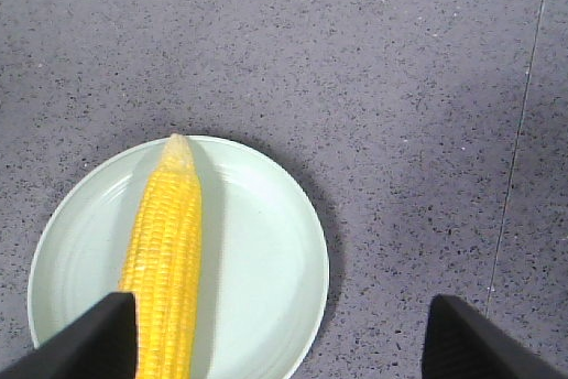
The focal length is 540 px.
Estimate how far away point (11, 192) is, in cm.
41.8
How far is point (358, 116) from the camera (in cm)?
41.3
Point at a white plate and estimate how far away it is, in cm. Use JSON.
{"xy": [264, 283], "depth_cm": 36.2}
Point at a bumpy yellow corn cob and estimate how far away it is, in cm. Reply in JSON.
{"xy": [161, 267], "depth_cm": 32.7}
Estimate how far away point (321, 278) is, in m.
0.341
